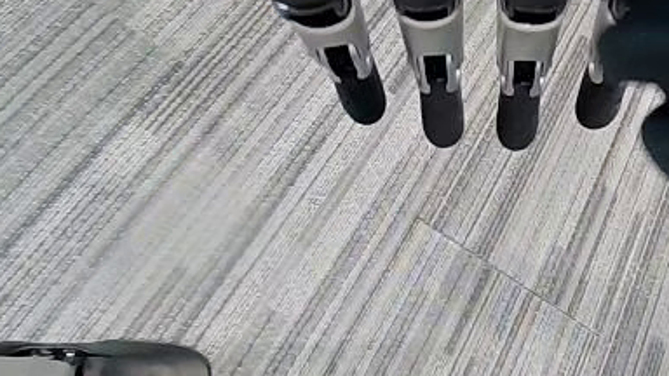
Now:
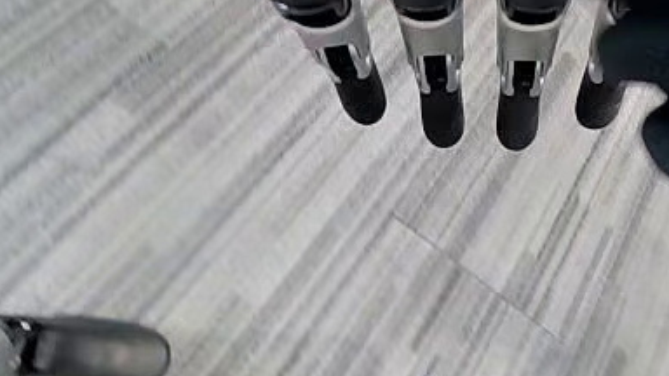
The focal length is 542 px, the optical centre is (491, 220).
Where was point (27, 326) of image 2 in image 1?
[71, 354]
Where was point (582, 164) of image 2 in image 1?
[607, 152]
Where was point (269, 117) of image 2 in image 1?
[290, 128]
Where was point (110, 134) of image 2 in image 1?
[136, 157]
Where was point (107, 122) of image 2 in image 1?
[132, 145]
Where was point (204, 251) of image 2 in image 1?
[236, 267]
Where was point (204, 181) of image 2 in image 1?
[231, 198]
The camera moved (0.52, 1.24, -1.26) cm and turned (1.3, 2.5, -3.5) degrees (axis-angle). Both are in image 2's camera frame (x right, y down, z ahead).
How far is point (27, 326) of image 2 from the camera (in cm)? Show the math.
Same point in image 1: (71, 354)
Lens distortion: small
Corrected for the turn = (71, 354) rotated by (-1.3, -2.5, 3.5) degrees = (21, 344)
Shift in y = 344 - 326 = 18 px
Pixels from centre = 344 - 220 = 124 px
Depth = (focal length * move down - pixels from centre * move ahead) / shift = (542 * 1.24 - 124 * (-1.26)) / 18 = (672.08 - (-156.24)) / 18 = 828.32 / 18 = 46.0 cm
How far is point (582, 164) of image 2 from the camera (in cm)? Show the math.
Same point in image 1: (607, 152)
Lens distortion: small
Corrected for the turn = (607, 152) rotated by (-1.3, -2.5, 3.5) degrees = (586, 171)
Shift in y = 171 - 164 = 7 px, too small to triangulate
Depth ~ 82.9 cm
